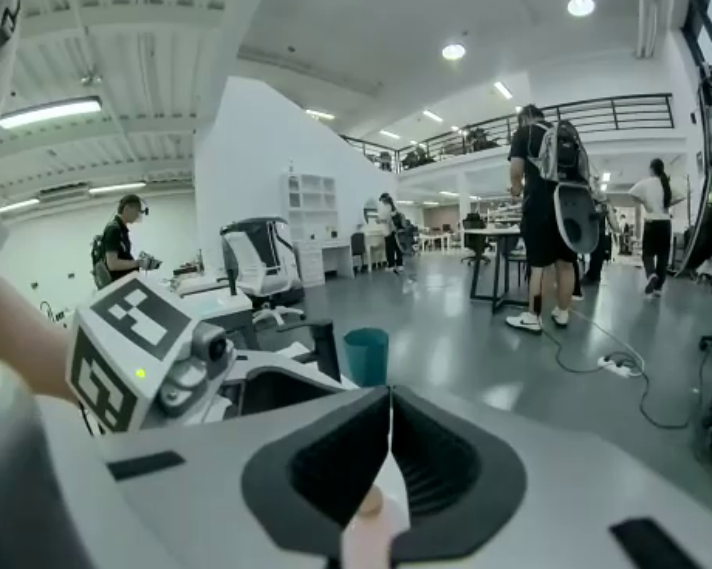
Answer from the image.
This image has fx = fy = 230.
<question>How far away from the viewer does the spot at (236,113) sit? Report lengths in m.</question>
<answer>Approx. 2.958 metres</answer>
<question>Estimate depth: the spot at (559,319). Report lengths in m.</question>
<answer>Approx. 1.463 metres</answer>
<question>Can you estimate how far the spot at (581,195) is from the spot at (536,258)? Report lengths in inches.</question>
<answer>Approx. 21.2 inches</answer>
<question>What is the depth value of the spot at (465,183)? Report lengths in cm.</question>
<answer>Approx. 549.5 centimetres</answer>
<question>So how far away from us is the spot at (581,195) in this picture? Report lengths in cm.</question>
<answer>Approx. 100.7 centimetres</answer>
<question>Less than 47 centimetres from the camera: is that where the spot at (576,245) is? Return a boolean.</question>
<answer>False</answer>
